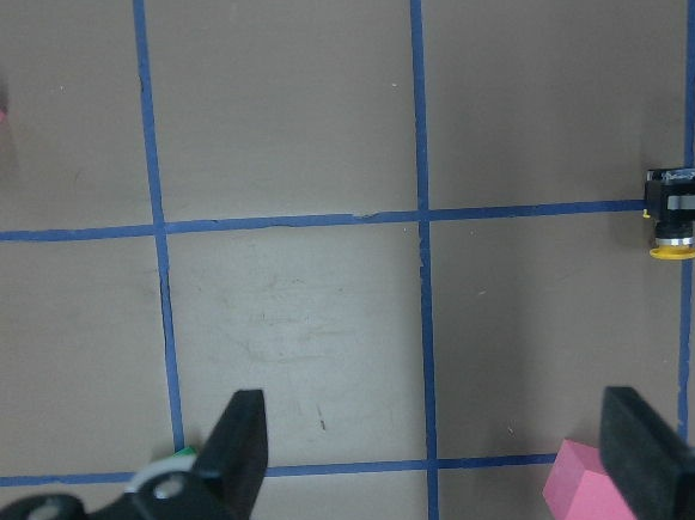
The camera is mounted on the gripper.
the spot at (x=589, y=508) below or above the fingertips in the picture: below
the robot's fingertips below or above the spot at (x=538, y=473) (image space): above
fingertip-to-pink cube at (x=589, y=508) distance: 0.385 m
